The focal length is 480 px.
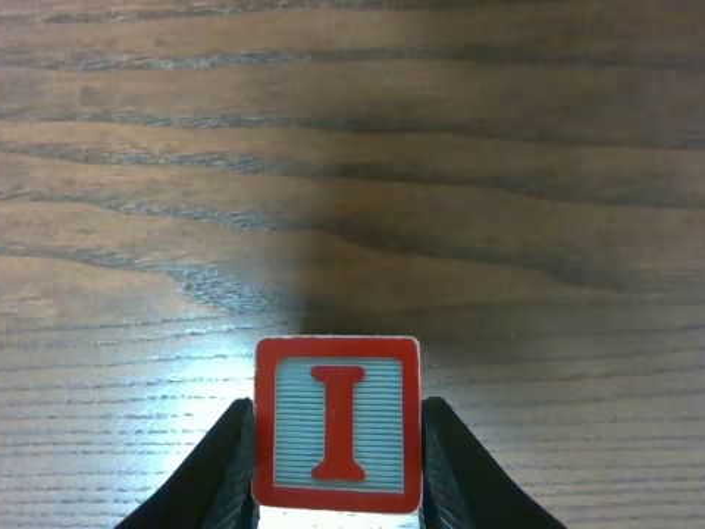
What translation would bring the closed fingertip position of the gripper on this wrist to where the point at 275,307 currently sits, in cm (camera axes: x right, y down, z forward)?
(-1.5, -2.3, 2.7)

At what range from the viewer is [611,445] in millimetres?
123

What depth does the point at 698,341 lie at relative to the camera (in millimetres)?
119

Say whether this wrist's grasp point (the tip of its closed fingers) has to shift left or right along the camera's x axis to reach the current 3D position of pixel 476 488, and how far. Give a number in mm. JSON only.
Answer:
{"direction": "right", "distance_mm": 21}

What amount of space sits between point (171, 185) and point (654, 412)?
0.134 meters

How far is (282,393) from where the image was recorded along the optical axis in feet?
0.274

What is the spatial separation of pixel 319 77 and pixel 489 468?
9.3cm

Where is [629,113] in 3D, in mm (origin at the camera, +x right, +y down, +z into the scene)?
(65, -36, 115)

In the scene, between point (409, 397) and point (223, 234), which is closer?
point (409, 397)

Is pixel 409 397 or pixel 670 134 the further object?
pixel 670 134

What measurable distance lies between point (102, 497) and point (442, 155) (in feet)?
0.424

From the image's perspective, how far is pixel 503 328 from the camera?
12.0cm

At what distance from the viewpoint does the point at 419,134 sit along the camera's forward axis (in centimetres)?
11.6

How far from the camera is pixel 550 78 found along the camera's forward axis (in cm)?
11.4

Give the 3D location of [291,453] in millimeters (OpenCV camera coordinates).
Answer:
(-11, 33, 83)

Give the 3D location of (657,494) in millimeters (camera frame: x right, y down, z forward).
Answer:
(77, 58, 123)

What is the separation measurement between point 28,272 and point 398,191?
0.100 m

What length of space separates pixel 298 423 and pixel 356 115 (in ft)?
0.239

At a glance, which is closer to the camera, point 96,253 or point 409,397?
point 409,397

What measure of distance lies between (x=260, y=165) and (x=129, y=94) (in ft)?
0.124

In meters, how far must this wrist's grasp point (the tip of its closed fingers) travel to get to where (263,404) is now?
0.018

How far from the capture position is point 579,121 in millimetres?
115

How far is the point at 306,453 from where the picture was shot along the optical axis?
0.082m

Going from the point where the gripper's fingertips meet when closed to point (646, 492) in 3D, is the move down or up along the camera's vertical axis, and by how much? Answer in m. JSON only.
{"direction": "down", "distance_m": 0.024}

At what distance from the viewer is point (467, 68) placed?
4.51 inches
